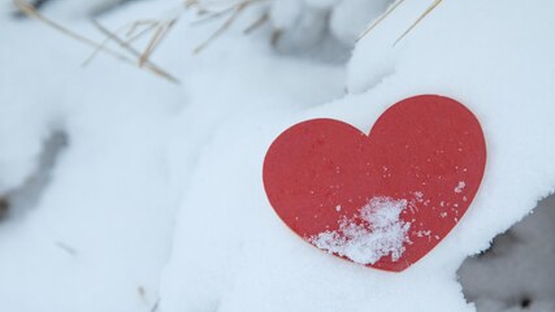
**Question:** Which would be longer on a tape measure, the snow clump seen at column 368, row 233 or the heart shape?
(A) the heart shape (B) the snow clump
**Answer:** A

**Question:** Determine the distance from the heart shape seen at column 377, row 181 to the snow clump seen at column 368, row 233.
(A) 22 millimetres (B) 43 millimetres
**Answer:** A

